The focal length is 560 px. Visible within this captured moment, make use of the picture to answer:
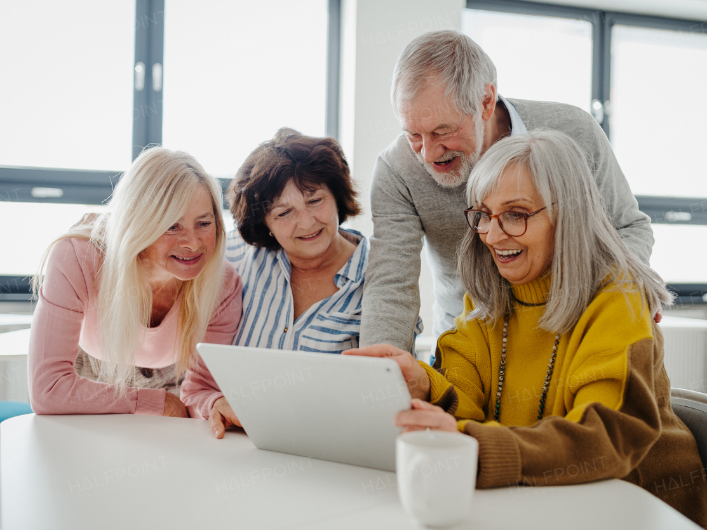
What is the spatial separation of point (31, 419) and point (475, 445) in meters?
0.89

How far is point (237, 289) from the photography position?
60.9 inches

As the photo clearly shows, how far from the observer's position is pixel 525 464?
2.43 ft

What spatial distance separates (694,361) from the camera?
407 centimetres

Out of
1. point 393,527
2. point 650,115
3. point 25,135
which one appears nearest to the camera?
point 393,527

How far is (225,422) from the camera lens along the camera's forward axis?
105 centimetres

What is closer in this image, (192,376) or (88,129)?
(192,376)

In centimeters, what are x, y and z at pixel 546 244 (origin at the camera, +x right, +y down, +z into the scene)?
(37, -4, 107)

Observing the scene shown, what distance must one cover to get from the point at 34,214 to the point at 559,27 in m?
3.74

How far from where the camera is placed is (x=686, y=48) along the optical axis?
4.32 meters

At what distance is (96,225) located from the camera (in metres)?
1.44

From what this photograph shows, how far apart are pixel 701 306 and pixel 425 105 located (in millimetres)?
3925

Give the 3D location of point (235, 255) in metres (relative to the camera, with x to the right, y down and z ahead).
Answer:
(-0.36, -0.03, 1.73)

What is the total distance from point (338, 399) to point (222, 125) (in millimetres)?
3071

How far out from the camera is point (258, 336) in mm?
1473

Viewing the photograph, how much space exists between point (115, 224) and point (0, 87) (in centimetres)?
248

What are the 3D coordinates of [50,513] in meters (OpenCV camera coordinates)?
(-0.37, 0.31, 0.69)

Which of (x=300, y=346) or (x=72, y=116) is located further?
(x=72, y=116)

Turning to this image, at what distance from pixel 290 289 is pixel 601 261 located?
2.65ft

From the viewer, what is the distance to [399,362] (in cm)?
96

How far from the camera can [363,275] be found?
1.55 metres

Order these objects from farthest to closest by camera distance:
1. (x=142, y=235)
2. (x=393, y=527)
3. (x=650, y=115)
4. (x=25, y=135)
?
(x=650, y=115)
(x=25, y=135)
(x=142, y=235)
(x=393, y=527)
